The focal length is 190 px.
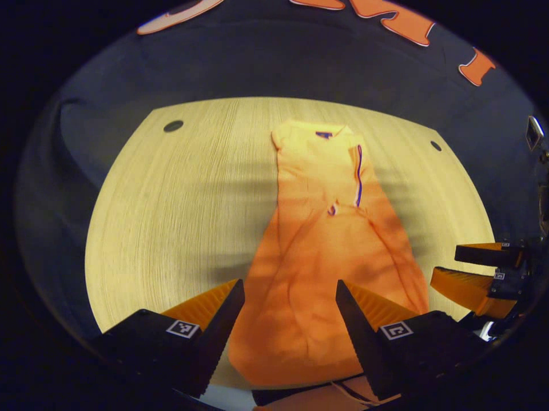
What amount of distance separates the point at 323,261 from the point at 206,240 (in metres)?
0.174

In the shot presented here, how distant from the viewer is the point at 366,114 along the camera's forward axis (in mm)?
483

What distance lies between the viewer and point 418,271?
224mm

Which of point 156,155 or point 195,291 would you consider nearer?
point 195,291

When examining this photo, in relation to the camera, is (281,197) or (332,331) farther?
(281,197)

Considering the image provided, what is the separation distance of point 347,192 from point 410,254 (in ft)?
0.573

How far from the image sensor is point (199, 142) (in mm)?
372

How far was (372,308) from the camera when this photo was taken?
0.293ft

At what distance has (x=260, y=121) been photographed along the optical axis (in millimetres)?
418

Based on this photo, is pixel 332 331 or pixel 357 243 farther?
pixel 357 243

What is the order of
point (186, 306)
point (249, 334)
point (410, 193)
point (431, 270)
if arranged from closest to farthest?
1. point (186, 306)
2. point (249, 334)
3. point (431, 270)
4. point (410, 193)

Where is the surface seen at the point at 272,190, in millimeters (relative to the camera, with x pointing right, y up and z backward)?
(-4, 29, -304)

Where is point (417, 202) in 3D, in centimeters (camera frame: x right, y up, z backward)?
(30.3, 1.0, -30.4)

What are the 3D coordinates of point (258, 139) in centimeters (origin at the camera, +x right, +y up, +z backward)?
(-3.7, 16.4, -37.6)

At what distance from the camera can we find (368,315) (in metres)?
0.082

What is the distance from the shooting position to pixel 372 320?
0.248 ft

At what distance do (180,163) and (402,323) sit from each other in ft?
1.380

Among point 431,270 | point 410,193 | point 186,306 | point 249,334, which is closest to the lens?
point 186,306

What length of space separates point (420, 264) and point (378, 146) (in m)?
0.335

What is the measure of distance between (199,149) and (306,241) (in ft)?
1.004

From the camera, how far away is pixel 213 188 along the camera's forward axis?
0.999 feet

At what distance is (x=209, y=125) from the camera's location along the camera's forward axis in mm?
408

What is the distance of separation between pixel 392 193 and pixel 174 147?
49.4 cm
